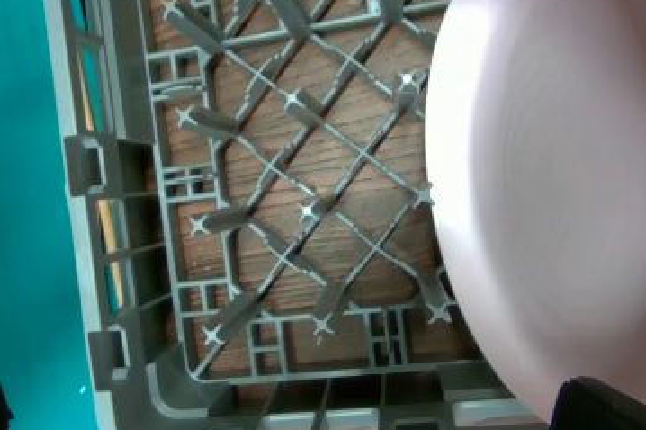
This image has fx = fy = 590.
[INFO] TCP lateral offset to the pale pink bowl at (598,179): right: 117 mm
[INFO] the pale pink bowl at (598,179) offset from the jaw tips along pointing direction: 127 mm
